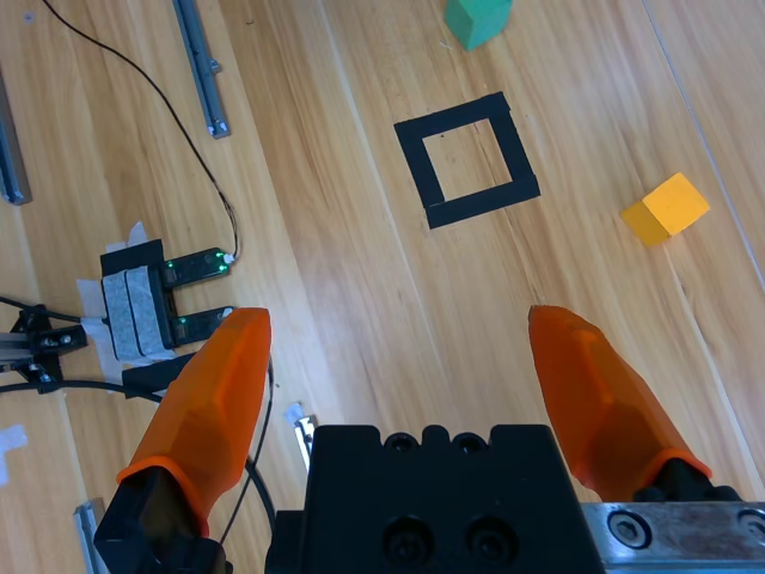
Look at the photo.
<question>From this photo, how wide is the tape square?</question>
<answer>10.1 cm.</answer>
